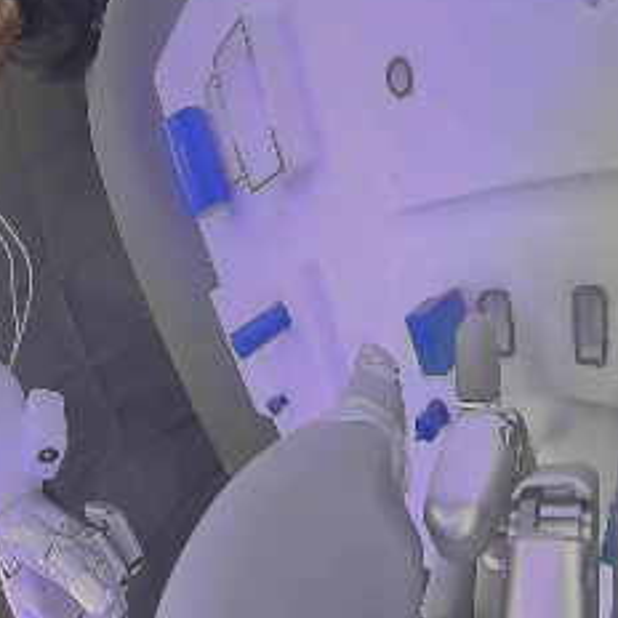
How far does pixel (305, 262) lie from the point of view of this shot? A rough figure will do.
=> Around 0.22 m
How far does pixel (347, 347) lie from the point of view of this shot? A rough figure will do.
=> Around 0.22 m
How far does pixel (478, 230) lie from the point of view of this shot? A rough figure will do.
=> Around 0.13 m
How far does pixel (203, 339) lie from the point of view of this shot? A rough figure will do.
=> Around 0.47 m
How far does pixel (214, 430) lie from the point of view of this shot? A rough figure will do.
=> Around 0.63 m
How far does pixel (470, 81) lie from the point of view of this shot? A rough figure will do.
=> Around 0.11 m
